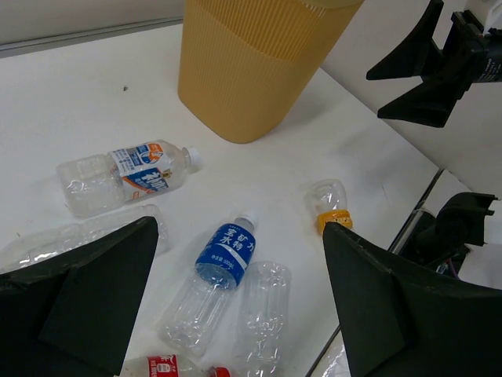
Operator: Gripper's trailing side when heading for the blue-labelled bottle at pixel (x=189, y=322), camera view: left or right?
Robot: right
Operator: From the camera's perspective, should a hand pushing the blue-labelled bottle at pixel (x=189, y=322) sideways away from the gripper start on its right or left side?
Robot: right
